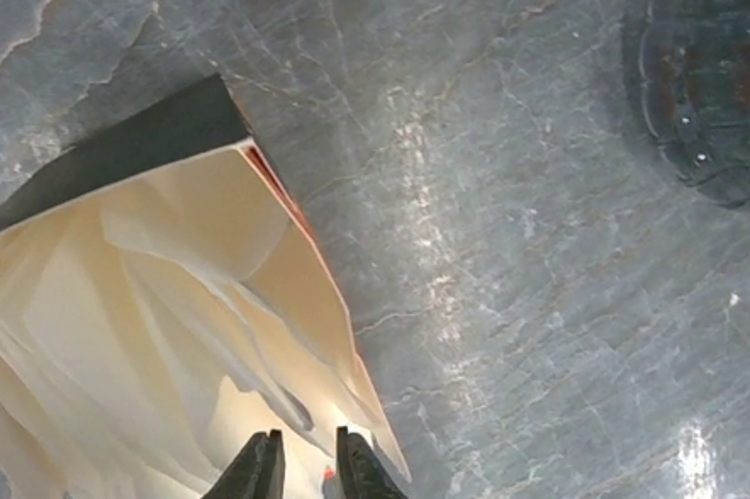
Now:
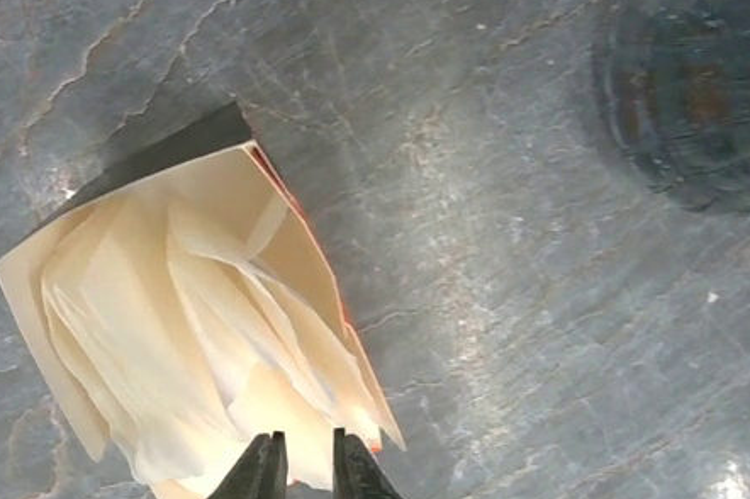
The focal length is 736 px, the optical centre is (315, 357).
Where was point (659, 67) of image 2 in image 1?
[704, 44]
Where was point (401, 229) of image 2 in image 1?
[402, 221]
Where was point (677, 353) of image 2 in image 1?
[694, 359]
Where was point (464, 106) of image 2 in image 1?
[477, 82]
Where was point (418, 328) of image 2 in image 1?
[417, 331]
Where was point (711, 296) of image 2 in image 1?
[734, 297]
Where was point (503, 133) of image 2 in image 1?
[520, 114]
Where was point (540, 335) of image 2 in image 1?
[550, 338]
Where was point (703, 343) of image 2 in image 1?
[722, 348]
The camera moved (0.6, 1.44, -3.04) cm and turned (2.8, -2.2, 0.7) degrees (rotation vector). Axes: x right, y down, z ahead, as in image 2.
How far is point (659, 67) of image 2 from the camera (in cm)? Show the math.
Same point in image 1: (704, 44)
Lens distortion: small
Corrected for the turn = (704, 44) rotated by (-2.8, 2.2, -0.7) degrees = (729, 75)
Parallax in x = 729 - 659 = 70 px
Pixels from centre = 729 - 315 = 414 px
Depth = (focal length · move right - pixels from centre · move ahead) / parallax = (736 · 0.6 - 414 · (-3.04)) / 70 = (441.6 - (-1258.56)) / 70 = 1700.16 / 70 = 24.3 cm
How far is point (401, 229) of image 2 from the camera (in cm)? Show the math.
Same point in image 1: (402, 221)
Lens distortion: small
Corrected for the turn = (402, 221) rotated by (-2.8, 2.2, -0.7) degrees = (429, 256)
Parallax in x = 429 - 401 = 28 px
Pixels from centre = 429 - 315 = 114 px
Depth = (focal length · move right - pixels from centre · move ahead) / parallax = (736 · 0.6 - 114 · (-3.04)) / 28 = (441.6 - (-346.56)) / 28 = 788.16 / 28 = 28.1 cm
